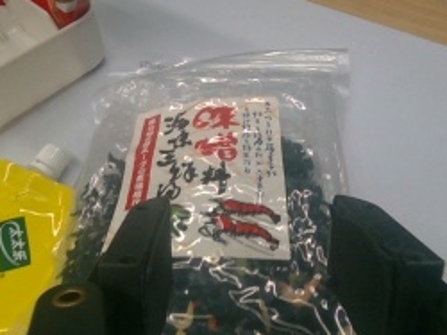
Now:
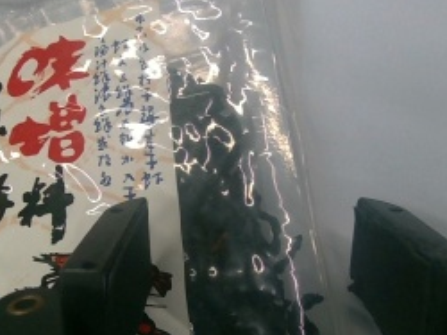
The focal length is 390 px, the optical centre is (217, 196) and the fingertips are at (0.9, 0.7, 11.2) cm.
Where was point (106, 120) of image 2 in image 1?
[248, 146]
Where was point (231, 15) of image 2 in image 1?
[313, 110]
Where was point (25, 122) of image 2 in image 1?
[204, 140]
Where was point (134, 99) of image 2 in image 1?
[263, 139]
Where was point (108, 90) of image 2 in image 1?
[249, 133]
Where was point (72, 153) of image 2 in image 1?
[230, 156]
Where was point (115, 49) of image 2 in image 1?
[254, 115]
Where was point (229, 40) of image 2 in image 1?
[311, 121]
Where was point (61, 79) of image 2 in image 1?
[224, 124]
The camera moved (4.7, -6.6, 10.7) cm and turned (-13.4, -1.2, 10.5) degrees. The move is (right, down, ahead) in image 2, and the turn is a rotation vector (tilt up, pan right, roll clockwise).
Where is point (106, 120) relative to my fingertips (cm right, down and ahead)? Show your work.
In image 1: (248, 146)
Lens distortion: small
With the camera's turn undone = (248, 146) rotated by (13.4, 1.2, -10.5) degrees = (239, 43)
Shift in x = 239 − 106 = 133 px
Pixels from centre = 239 − 217 = 22 px
Depth = (focal length × move right − pixels from centre × move ahead) ÷ shift = (390 × 4.7 − 22 × 10.7) ÷ 133 = (1833 − 235.4) ÷ 133 = 1597.6 ÷ 133 = 12.0 cm
Right of the camera = (x − centre x) × depth ÷ focal length = (106 − 217) × 12.0 ÷ 390 = -3.4 cm
Down from the camera = (y − centre y) × depth ÷ focal length = (120 − 196) × 12.0 ÷ 390 = -2.3 cm
From the fingertips = (right, down, depth) − fingertips = (-3.4, -2.3, 12.0) − (0.9, 0.7, 11.2) = (-4.3, -3.0, 0.8) cm
Between the fingers? no
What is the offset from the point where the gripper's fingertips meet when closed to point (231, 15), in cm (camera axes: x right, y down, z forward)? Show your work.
In image 1: (313, 110)
Lens distortion: small
With the camera's turn undone = (313, 110) rotated by (13.4, 1.2, -10.5) degrees = (303, -12)
Shift in x = 303 − 231 = 72 px
Pixels from centre = 303 − 217 = 86 px
Depth = (focal length × move right − pixels from centre × move ahead) ÷ shift = (390 × 4.7 − 86 × 10.7) ÷ 72 = (1833 − 920.2) ÷ 72 = 912.8 ÷ 72 = 12.7 cm
Right of the camera = (x − centre x) × depth ÷ focal length = (231 − 217) × 12.7 ÷ 390 = 0.5 cm
Down from the camera = (y − centre y) × depth ÷ focal length = (15 − 196) × 12.7 ÷ 390 = -5.9 cm
From the fingertips = (right, down, depth) − fingertips = (0.5, -5.9, 12.7) − (0.9, 0.7, 11.2) = (-0.4, -6.6, 1.5) cm
Between the fingers? no
